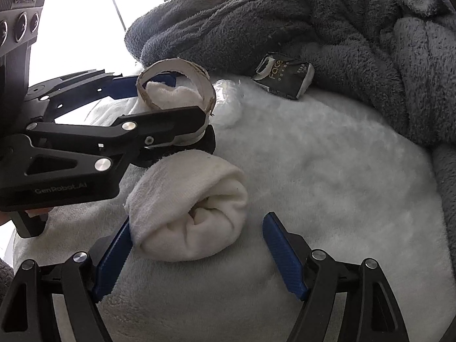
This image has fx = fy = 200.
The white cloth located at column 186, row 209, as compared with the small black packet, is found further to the left in the image.
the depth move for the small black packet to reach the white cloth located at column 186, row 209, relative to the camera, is closer
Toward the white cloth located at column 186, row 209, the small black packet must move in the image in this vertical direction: down.
